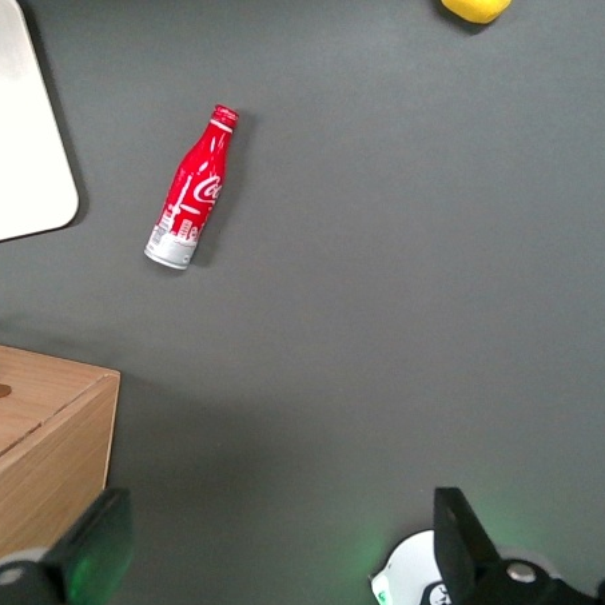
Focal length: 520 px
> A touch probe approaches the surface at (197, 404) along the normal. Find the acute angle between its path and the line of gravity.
0°
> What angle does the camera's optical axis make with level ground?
79°
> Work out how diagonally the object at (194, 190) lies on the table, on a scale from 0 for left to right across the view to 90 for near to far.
65°
